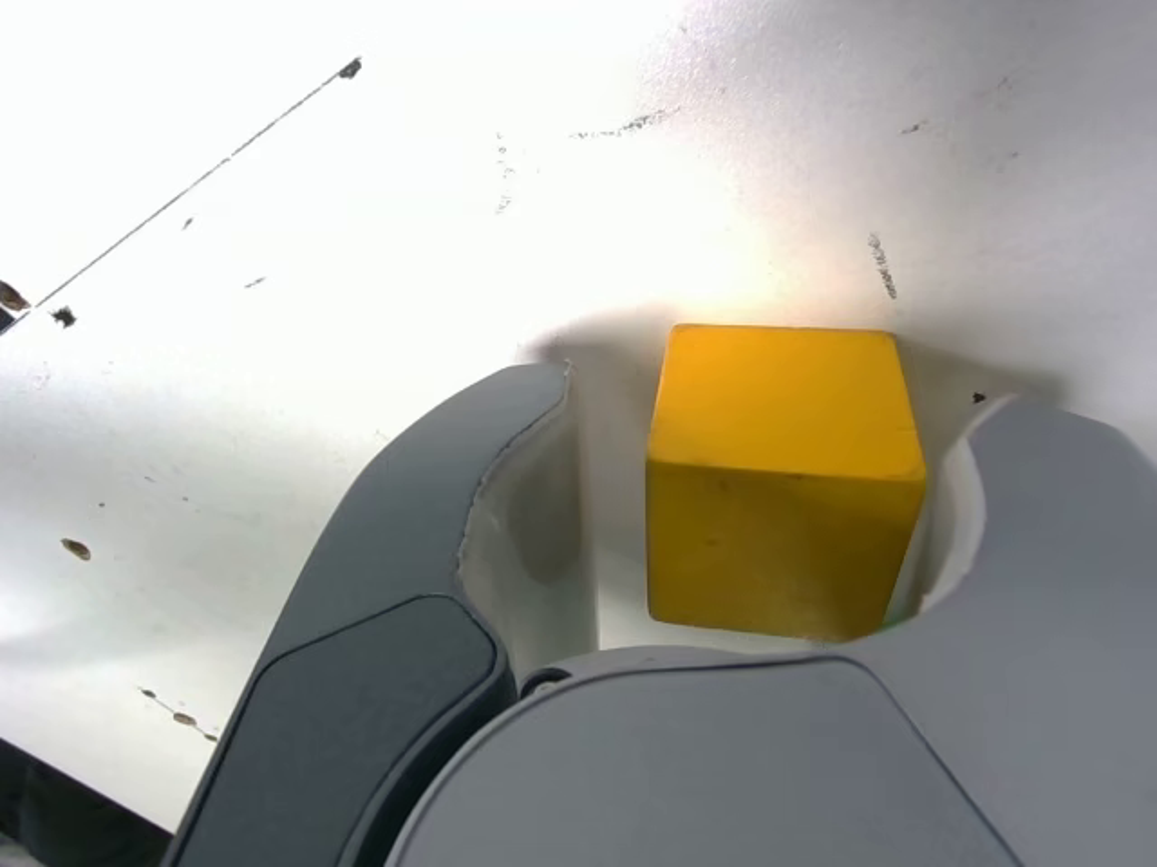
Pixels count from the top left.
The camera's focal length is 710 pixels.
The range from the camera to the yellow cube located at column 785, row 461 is 4 in.
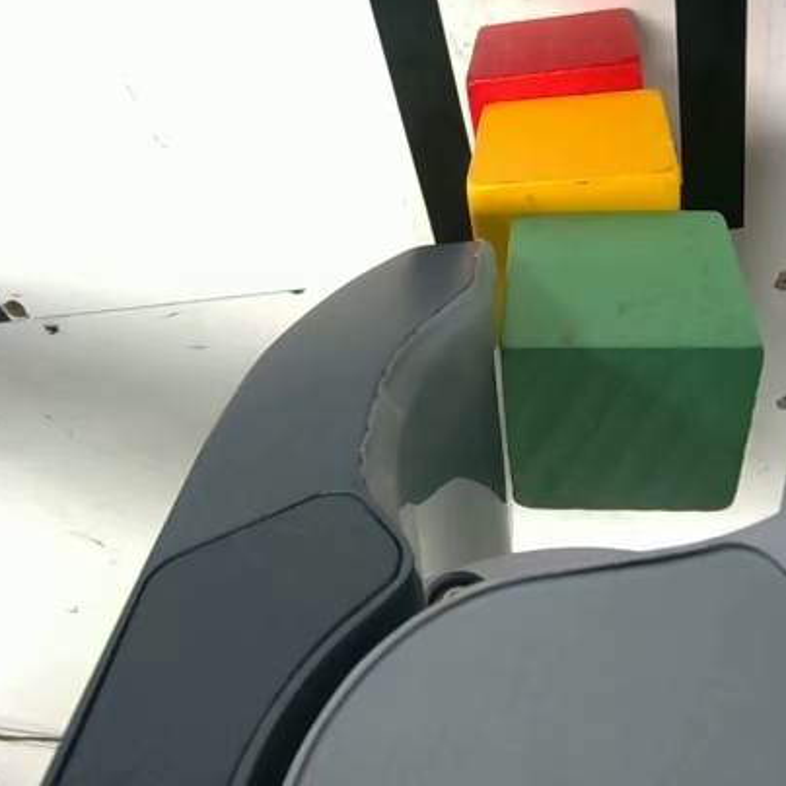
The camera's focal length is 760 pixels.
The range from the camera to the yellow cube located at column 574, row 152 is 6 in.
